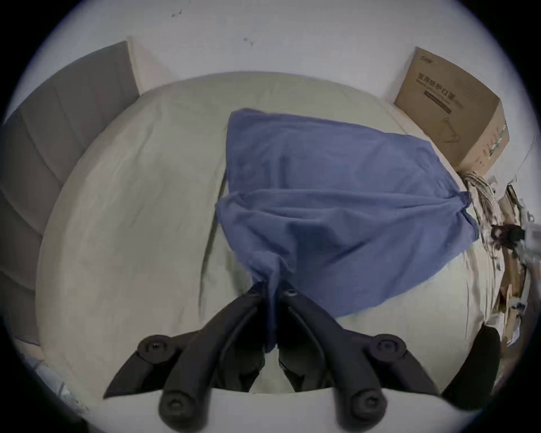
Question: Depth reading at pixel column 218, row 295? No need to be exact. Use a full sentence.
Answer: Pixel column 218, row 295 sits 0.13 m from the camera.

Question: Need depth of pixel column 384, row 130 from the camera. No need to be exact. Use a full sentence.
Answer: In camera coordinates, pixel column 384, row 130 has a depth of 0.34 m.

Question: How far back from the lens is pixel column 208, row 172? No need to be exact. Use a full sentence.
Answer: From the viewpoint of this photo, pixel column 208, row 172 is 0.20 m away.

